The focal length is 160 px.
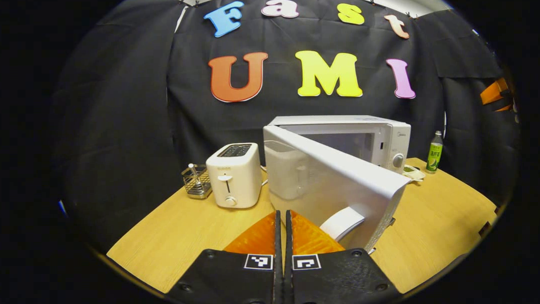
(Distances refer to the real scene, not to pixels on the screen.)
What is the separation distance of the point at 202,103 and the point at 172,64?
36.2 centimetres

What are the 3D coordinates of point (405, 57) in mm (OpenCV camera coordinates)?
(832, -671, 555)

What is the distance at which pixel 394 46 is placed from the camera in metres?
0.559

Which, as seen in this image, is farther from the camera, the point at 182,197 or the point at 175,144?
the point at 175,144

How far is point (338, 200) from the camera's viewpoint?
0.449ft

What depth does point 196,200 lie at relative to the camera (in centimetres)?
45.7

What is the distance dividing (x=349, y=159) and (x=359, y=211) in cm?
5.8

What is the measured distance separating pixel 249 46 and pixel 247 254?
92.2 cm

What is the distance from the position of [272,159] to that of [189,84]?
709 mm

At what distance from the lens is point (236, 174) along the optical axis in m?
0.384

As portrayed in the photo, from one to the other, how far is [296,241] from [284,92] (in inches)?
29.65

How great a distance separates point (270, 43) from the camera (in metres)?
0.666

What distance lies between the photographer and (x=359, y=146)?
1.485 feet

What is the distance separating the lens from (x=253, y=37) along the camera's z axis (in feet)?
2.156

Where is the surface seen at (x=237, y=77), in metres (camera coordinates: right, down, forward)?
(-0.170, -0.415, 0.712)

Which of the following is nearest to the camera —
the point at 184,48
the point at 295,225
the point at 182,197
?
the point at 295,225

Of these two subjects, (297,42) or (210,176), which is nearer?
(210,176)

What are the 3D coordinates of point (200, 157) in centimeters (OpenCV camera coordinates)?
(-37.7, 3.7, 81.6)

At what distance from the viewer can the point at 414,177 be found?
42.3 centimetres

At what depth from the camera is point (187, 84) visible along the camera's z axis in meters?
0.700

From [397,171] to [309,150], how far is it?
1.223 ft

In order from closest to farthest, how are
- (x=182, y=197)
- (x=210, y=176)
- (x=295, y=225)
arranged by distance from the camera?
(x=295, y=225) < (x=210, y=176) < (x=182, y=197)
